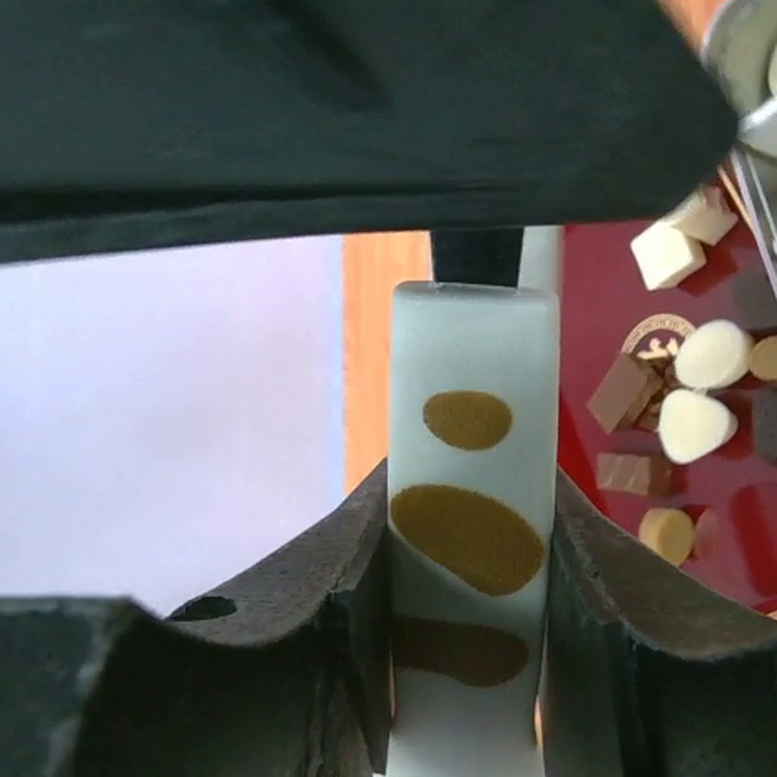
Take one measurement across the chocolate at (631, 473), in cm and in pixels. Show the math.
Real size ≈ 3.6 cm
Opposite edges: (596, 472), (671, 476)
Size in pixels = √((671 - 596)² + (476 - 472)²) = 75 px
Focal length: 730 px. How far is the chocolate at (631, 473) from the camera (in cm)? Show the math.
Depth = focal length × real size / size in pixels = 730 × 3.6 / 75 = 35.0 cm
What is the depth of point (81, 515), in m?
0.515
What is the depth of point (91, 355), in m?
0.527
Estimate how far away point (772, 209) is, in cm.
25.5
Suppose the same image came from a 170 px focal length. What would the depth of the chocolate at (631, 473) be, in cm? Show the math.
Depth = focal length × real size / size in pixels = 170 × 3.6 / 75 = 8.2 cm
